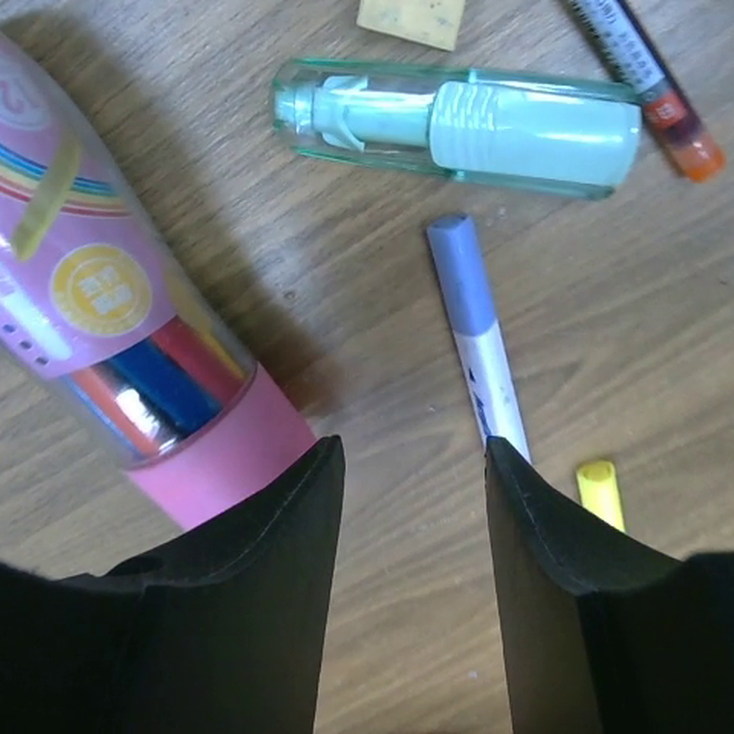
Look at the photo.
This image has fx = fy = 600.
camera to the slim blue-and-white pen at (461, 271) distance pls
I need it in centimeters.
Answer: 15.5
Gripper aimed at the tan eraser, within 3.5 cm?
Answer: No
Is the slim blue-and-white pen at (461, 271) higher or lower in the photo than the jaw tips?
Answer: Higher
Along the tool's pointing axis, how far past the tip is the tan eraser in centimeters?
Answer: 5.7
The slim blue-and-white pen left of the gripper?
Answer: No
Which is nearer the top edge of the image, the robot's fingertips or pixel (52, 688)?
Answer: The robot's fingertips
